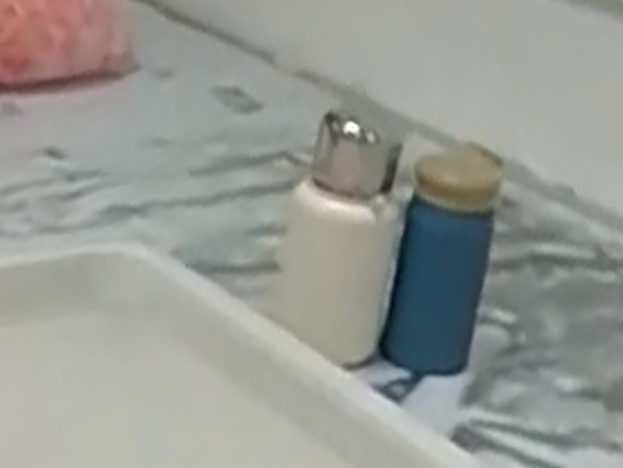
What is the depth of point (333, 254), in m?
1.07
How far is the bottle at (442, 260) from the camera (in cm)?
109.2
